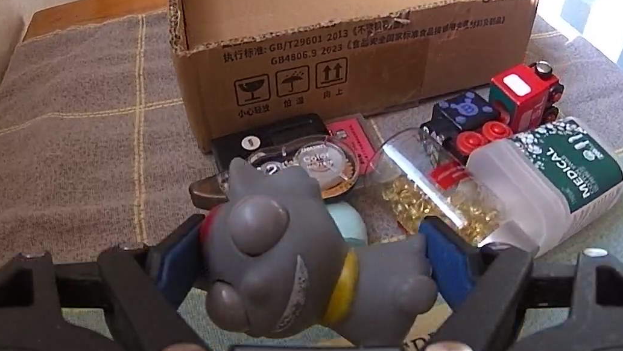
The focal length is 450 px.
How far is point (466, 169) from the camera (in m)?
0.218
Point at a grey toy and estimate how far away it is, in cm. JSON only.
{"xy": [283, 270], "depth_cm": 10.8}
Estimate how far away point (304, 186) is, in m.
0.128
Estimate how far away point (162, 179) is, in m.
0.266
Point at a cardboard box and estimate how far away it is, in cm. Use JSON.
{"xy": [356, 31], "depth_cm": 25.7}
